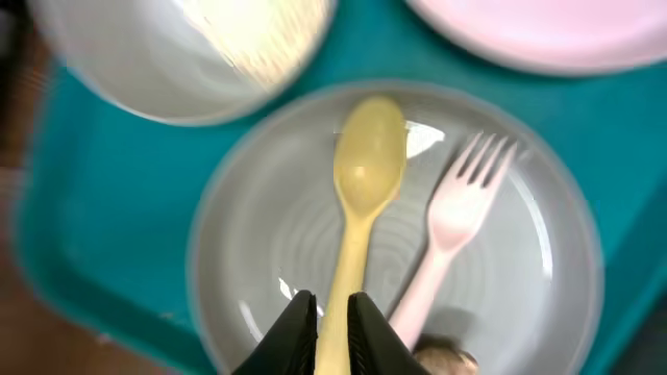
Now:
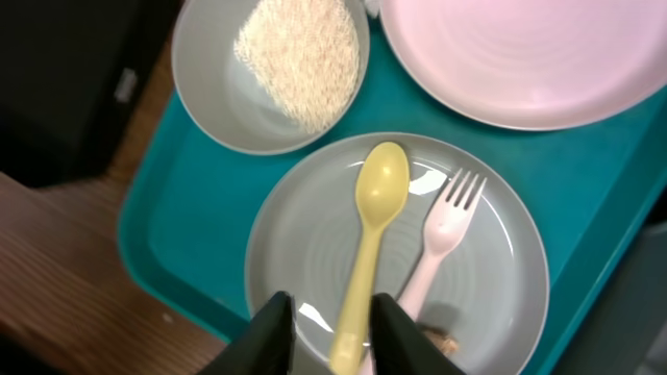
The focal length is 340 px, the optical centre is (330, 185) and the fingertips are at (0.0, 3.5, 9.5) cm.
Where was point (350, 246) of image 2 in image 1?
[330, 241]
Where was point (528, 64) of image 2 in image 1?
out of view
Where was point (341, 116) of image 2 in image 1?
[307, 63]
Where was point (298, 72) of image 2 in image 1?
[244, 2]
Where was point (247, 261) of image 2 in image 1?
[192, 266]
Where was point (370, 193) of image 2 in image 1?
[354, 170]
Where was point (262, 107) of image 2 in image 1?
[197, 57]
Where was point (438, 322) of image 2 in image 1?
[446, 332]
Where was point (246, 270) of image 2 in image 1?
[191, 276]
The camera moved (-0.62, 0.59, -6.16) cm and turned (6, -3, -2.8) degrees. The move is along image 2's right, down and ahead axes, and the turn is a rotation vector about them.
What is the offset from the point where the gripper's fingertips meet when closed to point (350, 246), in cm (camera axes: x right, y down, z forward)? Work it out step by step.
Same point in image 1: (330, 241)
Lens distortion: small
Without the rotation = (330, 241) rotated by (-6, 3, 2.8) degrees = (344, 279)
Parallax in y = 279 − 246 = 33 px
Pixels from centre = 279 − 185 = 94 px
Depth = (focal length × move down − pixels from centre × move ahead) / parallax = (340 × 0.59 − 94 × (-6.16)) / 33 = (200.6 − (-579.04)) / 33 = 779.64 / 33 = 23.6 cm
Right of the camera = (x − centre x) × depth / focal length = (350 − 330) × 23.6 / 340 = 1.4 cm
Down from the camera = (y − centre y) × depth / focal length = (246 − 185) × 23.6 / 340 = 4.2 cm
From the fingertips = (right, down, depth) − fingertips = (1.4, 4.2, 23.6) − (0.0, 3.5, 9.5) = (1.4, 0.7, 14.1) cm
Is that point where the fingertips would close? no
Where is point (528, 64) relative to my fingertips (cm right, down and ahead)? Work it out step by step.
Same point in image 1: out of view, so can't triangulate
Estimated depth ≈ 21.1 cm
Right of the camera ≈ 12.5 cm
Down from the camera ≈ -7.7 cm
From the fingertips = (right, down, depth) − fingertips = (12.5, -7.7, 21.1) − (0.0, 3.5, 9.5) = (12.5, -11.2, 11.6) cm
Is that point where the fingertips would close? no
